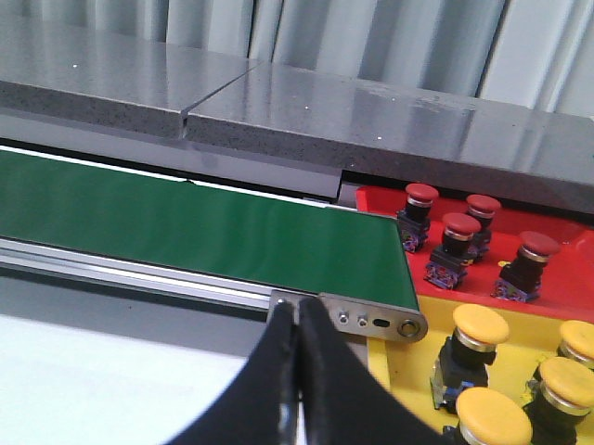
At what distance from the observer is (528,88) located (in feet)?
3.736

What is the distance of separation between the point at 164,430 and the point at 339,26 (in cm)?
112.4

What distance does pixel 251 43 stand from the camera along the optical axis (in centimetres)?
121.5

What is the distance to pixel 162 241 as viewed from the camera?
36.1 cm

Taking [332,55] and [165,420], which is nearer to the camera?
[165,420]

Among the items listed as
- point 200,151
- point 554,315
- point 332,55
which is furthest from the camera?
point 332,55

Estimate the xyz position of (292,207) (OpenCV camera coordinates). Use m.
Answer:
(-0.001, -0.005, 0.455)

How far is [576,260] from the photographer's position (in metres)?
0.592

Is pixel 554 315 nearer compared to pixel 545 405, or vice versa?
pixel 545 405

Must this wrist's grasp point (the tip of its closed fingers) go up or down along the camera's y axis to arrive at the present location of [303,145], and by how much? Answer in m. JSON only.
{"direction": "up", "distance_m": 0.121}

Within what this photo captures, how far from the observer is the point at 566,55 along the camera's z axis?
1.080 m

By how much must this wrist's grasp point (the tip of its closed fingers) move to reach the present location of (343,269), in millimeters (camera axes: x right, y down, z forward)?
(37, 14, 248)

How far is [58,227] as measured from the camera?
1.169ft

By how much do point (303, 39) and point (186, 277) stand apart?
102.4 centimetres

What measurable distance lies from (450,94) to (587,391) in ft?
3.196

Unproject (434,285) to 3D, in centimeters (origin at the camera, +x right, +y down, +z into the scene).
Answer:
(15.0, 7.8, 49.0)

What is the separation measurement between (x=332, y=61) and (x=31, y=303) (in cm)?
103.8

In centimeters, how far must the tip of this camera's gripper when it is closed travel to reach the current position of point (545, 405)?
24.1

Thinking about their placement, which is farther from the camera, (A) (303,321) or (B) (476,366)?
(B) (476,366)

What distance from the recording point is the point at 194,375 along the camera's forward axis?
0.336 meters

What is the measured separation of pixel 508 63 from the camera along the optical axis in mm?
1138

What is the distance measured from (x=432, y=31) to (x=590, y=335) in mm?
1009

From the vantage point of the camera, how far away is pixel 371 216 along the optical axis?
46.1cm

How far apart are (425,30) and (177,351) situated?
1085 mm

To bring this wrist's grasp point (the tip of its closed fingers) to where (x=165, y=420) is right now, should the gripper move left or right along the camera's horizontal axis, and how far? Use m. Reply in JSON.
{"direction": "left", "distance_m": 0.086}

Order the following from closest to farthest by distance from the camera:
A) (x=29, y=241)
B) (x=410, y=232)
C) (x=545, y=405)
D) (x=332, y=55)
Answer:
(x=545, y=405) < (x=29, y=241) < (x=410, y=232) < (x=332, y=55)

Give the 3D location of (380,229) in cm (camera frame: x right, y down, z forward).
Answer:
(8.3, 1.7, 43.9)
